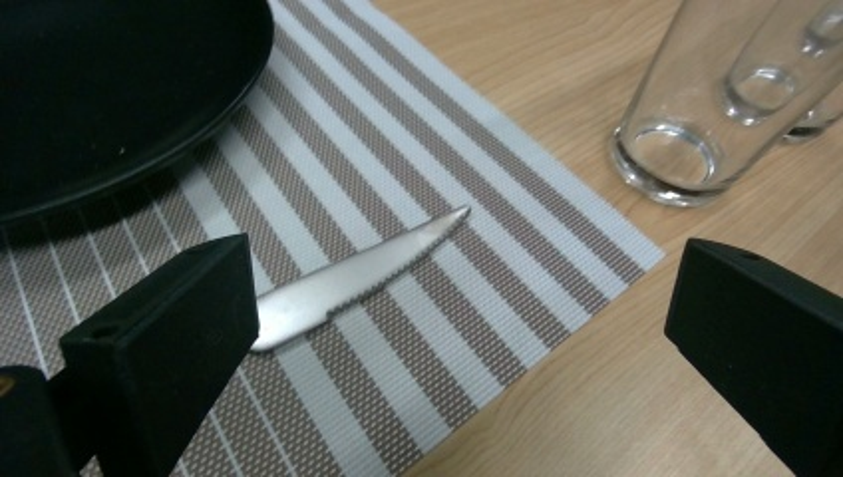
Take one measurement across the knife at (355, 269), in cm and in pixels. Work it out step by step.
Physical size ≈ 1.6 cm
Endpoints: (349, 256), (367, 294)
Size in pixels = sqrt((367 - 349)^2 + (294 - 256)^2) = 42 px
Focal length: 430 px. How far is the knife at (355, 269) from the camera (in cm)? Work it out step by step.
Depth = focal length * physical size / size in pixels = 430 * 1.6 / 42 = 16.4 cm
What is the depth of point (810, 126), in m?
0.218
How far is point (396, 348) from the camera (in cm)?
15.2
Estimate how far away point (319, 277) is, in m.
0.161
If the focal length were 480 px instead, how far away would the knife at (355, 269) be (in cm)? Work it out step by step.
Depth = focal length * physical size / size in pixels = 480 * 1.6 / 42 = 18.3 cm
